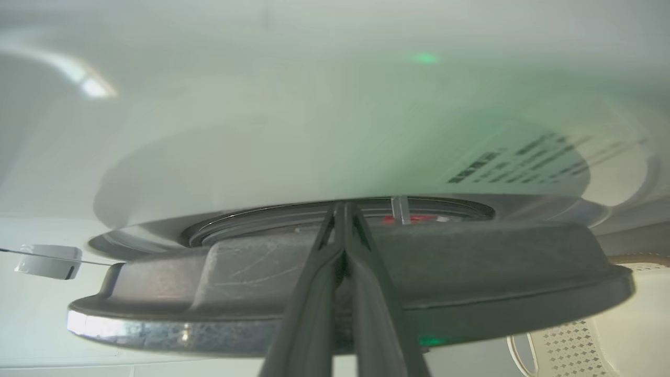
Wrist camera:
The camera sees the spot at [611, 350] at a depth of 0.352 meters.
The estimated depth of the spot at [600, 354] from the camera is 0.362 meters.
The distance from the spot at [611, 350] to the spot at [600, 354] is 0.017 meters.
